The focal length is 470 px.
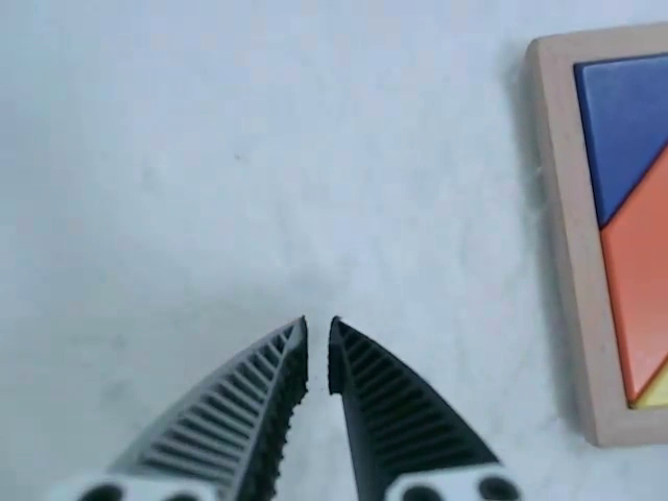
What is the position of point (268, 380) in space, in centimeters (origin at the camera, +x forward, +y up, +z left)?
(10.5, -2.9, 1.4)

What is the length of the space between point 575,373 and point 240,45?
143mm

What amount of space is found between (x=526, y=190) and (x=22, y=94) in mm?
164

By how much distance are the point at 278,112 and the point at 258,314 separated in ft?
0.211

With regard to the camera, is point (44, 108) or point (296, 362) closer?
point (296, 362)

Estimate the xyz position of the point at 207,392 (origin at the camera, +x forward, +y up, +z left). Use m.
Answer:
(0.097, -0.029, 0.026)

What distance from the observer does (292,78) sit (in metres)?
0.150

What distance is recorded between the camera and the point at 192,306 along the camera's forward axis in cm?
14.7

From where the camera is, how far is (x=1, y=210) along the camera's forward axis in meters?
0.151

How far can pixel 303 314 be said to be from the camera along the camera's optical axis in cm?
14.6

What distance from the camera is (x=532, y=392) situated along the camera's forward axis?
0.142 m

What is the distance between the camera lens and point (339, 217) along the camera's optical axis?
0.483ft

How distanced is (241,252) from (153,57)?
0.069 metres

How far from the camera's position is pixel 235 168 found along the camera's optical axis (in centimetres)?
14.9

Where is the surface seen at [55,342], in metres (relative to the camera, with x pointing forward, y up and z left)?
(0.148, -0.029, 0.087)

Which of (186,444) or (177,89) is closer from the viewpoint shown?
(186,444)

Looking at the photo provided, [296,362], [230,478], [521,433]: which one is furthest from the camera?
[521,433]

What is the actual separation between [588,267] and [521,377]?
0.038 metres

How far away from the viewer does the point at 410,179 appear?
0.482ft

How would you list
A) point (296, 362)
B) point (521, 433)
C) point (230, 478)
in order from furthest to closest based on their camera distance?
point (521, 433) → point (296, 362) → point (230, 478)

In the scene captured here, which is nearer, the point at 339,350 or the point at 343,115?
the point at 339,350

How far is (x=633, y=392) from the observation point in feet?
0.427
